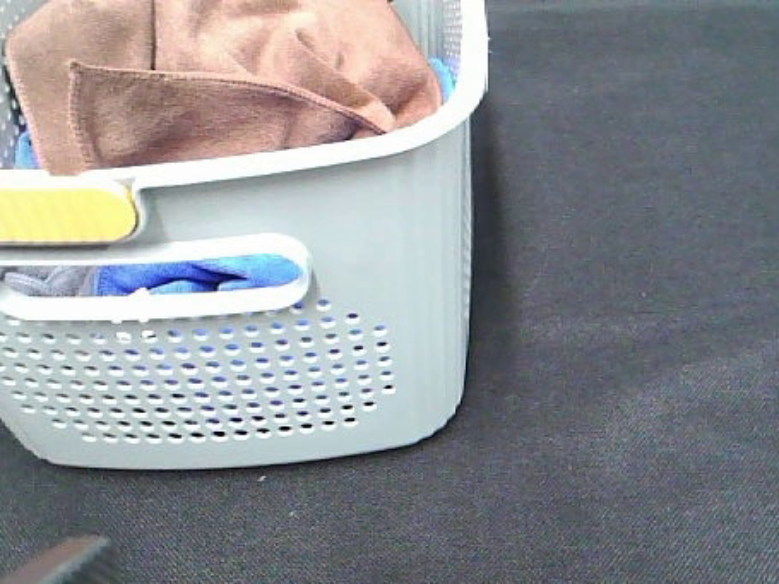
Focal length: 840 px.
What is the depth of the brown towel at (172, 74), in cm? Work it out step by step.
Physical size ≈ 22.6 cm
Edge pixels: (15, 92), (416, 48)
Apparent size = √((416 - 15)² + (92 - 48)²) = 403 px
Distance = focal length · physical size / apparent size = 840 · 22.6 / 403 = 47.1 cm
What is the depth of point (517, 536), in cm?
40.1
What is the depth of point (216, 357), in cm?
35.4
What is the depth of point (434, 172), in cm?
30.3
